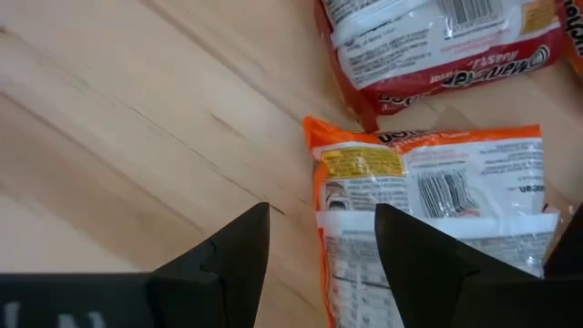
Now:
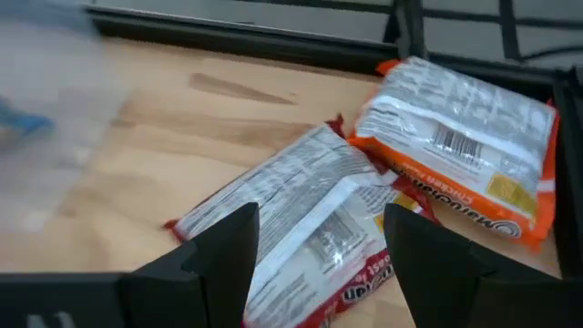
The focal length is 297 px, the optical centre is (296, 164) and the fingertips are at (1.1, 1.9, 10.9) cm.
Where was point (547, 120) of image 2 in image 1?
out of view
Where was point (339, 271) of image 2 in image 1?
[458, 44]
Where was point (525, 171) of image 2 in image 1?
out of view
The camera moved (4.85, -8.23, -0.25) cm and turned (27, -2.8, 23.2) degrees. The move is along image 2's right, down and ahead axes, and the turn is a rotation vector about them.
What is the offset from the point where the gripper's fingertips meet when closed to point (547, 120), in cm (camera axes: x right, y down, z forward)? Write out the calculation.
Match in image 1: out of view, so can't triangulate
Depth ≈ 19.7 cm
Right of the camera ≈ 16.9 cm
Down from the camera ≈ -3.0 cm
From the fingertips = (right, down, depth) - fingertips = (16.9, -3.0, 19.7) - (1.1, 1.9, 10.9) = (15.8, -4.9, 8.8) cm
Between the fingers? no
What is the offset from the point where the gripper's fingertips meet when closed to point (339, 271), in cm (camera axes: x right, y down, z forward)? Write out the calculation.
Match in image 1: (458, 44)
Lens distortion: small
Without the rotation = (458, 44) rotated by (-27, 2.8, -23.2) degrees = (429, 134)
Shift in y = 134 - 271 = -137 px
Pixels from centre = 134 - 164 = -30 px
Depth = (focal length × move down - pixels from centre × move ahead) / shift = (297 × (-8.23) - (-30) × (-0.25)) / (-137) = (-2444.31 - 7.5) / (-137) = -2451.81 / (-137) = 17.9 cm
Right of the camera = (x - centre x) × depth / focal length = (339 - 296) × 17.9 / 297 = 2.6 cm
Down from the camera = (y - centre y) × depth / focal length = (271 - 164) × 17.9 / 297 = 6.4 cm
From the fingertips = (right, down, depth) - fingertips = (2.6, 6.4, 17.9) - (1.1, 1.9, 10.9) = (1.5, 4.5, 7.0) cm
Between the fingers? no
